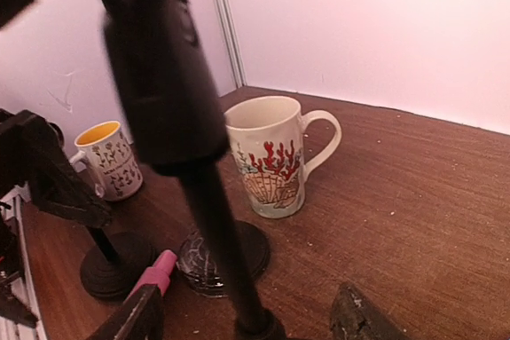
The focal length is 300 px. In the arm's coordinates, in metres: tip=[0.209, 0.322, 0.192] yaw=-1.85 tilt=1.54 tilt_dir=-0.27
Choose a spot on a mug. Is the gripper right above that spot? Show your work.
Mug: pixel (265, 170)
Spot straight below the gripper: (246, 299)
Offset right in the image: about 0.003 m
Offset up in the image: about 0.231 m
Image right, in the arm's axes = (cos(yaw), sin(yaw)) = (cos(-1.85), sin(-1.85)) = (-0.276, -0.961)
Image up, in the arm's axes = (-sin(yaw), cos(yaw)) = (0.961, -0.276)
Move = offset right * image right + offset up * image up = 0.003 * (-0.276, -0.961) + 0.231 * (0.961, -0.276) = (0.221, -0.067) m
Goal = tip + move = (0.209, 0.322) + (0.221, -0.067) = (0.430, 0.255) m
Distance to move = sqrt(0.221^2 + (-0.067)^2) = 0.231 m
Lined up (within 0.02 m)? 0.231 >= 0.02, so no
